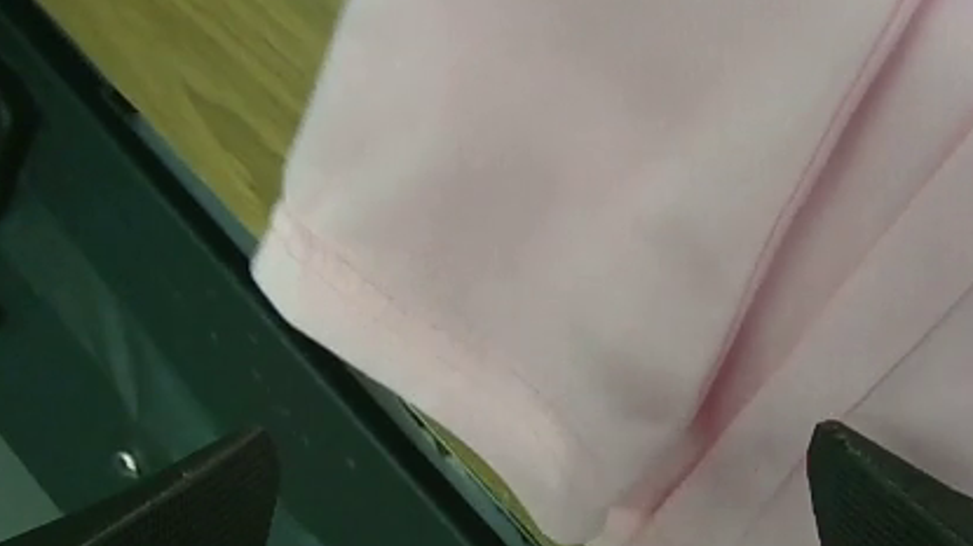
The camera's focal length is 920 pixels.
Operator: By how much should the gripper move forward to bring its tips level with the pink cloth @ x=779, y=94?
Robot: Still 5.2 centimeters.
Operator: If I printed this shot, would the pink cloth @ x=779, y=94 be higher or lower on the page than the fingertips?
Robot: The pink cloth @ x=779, y=94 is higher in the shot.
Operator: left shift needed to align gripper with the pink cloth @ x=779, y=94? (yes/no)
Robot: no
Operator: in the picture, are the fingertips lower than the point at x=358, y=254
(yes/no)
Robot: Yes.
